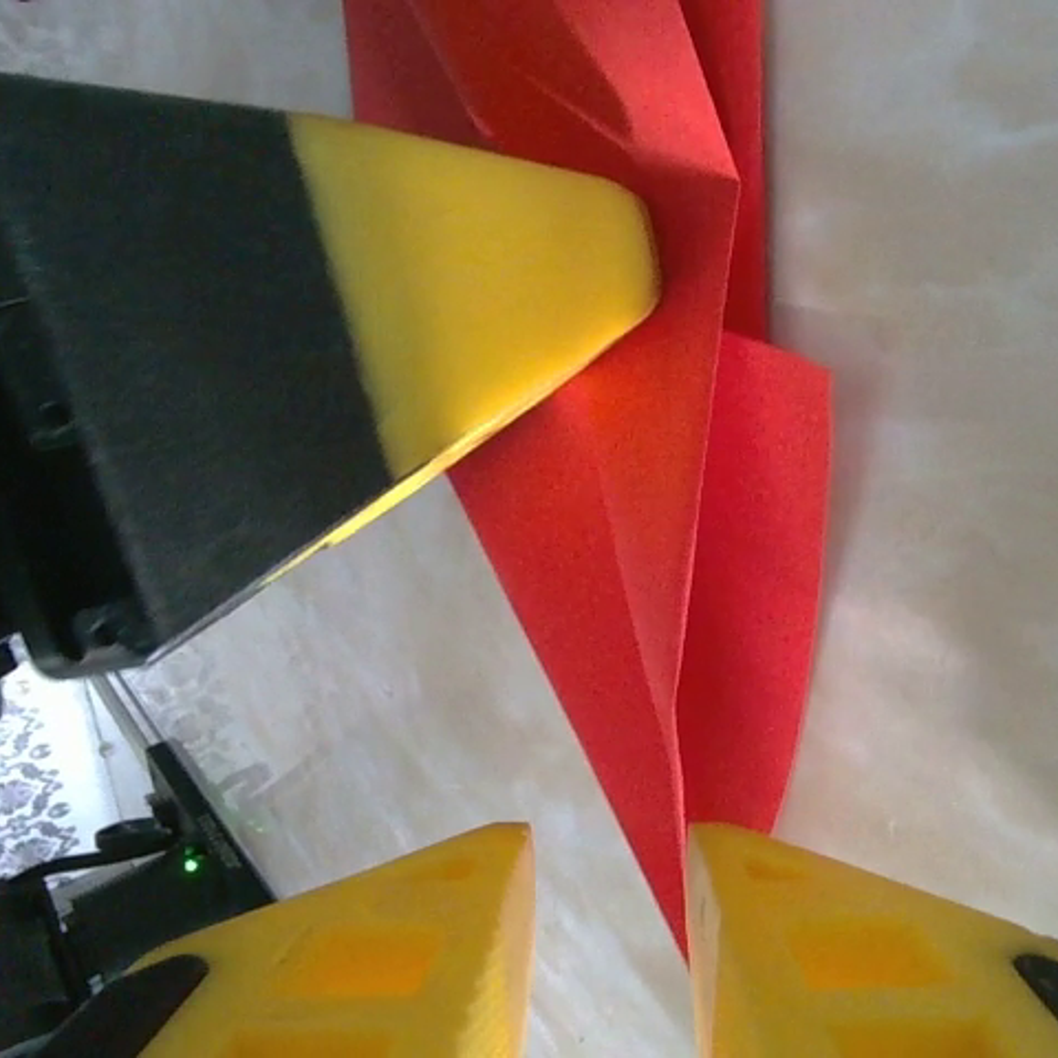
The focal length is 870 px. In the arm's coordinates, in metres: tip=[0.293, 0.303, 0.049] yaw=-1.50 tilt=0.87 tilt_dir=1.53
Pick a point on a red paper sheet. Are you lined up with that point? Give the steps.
Red paper sheet: pixel (646, 512)
Going straight down, the gripper lands at: (822, 735)
Error right in the image ≈ -0.027 m
Error up in the image ≈ 0.026 m
Image right, in the arm's axes = (cos(yaw), sin(yaw)) = (cos(-1.50), sin(-1.50)) = (0.071, -0.997)
Image up, in the arm's axes = (-sin(yaw), cos(yaw)) = (0.997, 0.071)
Move = error right · image right + error up · image up = -0.027 · (0.071, -0.997) + 0.026 · (0.997, 0.071) = (0.024, 0.029) m
Target = tip + move = (0.293, 0.303) + (0.024, 0.029) = (0.317, 0.332) m
Distance to move = √(0.024² + 0.029²) = 0.038 m
Lined up (within 0.02 m)? 0.038 ≥ 0.02, so no
